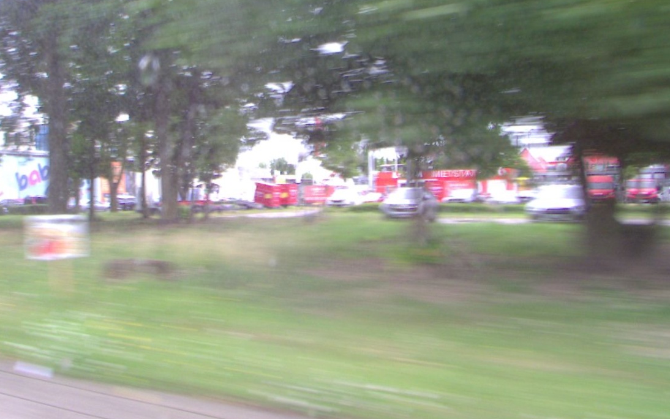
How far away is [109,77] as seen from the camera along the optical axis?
85.8ft

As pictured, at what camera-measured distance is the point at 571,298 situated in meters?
8.70

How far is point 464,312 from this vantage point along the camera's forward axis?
756 centimetres

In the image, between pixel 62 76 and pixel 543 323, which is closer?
pixel 543 323

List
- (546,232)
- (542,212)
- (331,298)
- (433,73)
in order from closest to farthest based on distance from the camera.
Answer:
(433,73) → (331,298) → (546,232) → (542,212)

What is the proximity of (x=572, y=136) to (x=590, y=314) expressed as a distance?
3928mm

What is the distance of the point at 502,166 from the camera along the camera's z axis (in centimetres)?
693

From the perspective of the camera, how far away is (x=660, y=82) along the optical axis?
6316 millimetres

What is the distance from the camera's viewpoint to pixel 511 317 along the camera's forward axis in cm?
739

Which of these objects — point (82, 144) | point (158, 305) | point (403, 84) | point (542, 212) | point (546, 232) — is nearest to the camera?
point (158, 305)

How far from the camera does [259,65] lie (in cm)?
725

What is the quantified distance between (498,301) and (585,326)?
1.32m

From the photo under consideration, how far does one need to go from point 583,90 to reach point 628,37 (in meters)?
0.82

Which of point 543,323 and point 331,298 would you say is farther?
point 331,298

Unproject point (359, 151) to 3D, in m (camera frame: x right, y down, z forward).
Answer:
(0.22, -0.55, 6.02)

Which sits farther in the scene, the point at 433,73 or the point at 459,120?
the point at 459,120

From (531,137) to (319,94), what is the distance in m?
7.08

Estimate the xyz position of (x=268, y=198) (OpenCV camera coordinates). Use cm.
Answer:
(-622, -100, 5541)

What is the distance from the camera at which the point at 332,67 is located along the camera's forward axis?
652cm

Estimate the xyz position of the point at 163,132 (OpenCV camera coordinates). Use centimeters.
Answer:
(-703, -302, 2389)

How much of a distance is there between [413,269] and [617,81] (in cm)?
431

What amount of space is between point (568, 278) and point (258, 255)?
5.05 metres

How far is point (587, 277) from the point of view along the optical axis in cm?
997
